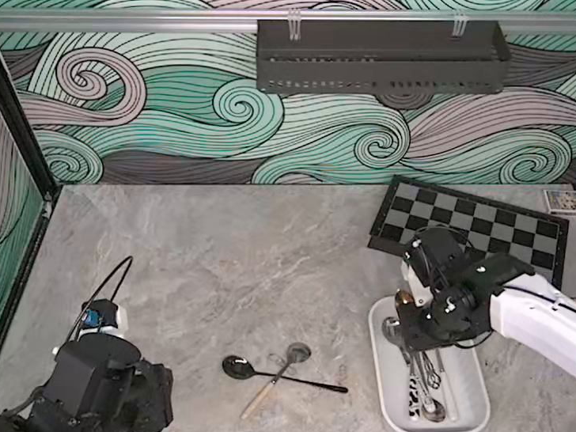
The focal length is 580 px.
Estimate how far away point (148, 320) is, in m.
1.03
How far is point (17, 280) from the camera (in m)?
1.14
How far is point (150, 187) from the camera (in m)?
1.25
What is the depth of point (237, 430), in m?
0.90
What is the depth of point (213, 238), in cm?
115.2
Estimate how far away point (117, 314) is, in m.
0.63
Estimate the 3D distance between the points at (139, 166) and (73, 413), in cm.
82.9
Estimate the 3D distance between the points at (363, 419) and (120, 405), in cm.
48.8
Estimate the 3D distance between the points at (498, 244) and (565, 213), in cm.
19.4
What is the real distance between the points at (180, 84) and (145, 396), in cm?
67.9
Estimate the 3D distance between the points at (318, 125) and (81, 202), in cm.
52.7
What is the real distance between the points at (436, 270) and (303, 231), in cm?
49.9
